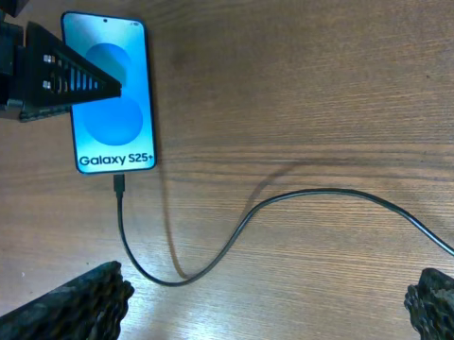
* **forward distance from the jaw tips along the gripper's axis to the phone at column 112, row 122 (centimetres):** 23
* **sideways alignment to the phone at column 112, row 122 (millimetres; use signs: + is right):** -167
